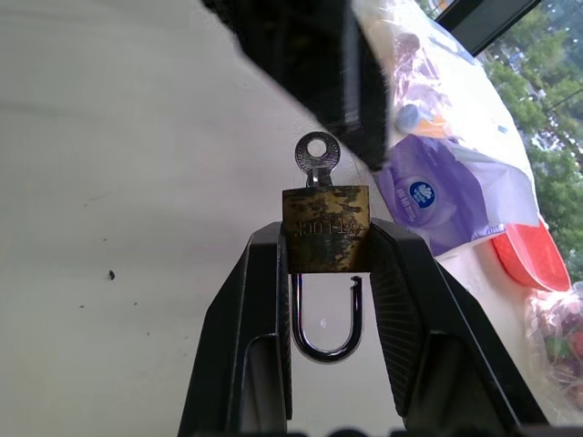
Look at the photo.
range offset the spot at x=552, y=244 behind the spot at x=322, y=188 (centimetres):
33.4
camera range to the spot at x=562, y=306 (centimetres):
36.9
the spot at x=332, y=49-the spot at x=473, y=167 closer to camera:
spot at x=332, y=49
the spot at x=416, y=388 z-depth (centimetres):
6.6
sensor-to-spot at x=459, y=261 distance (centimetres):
39.2
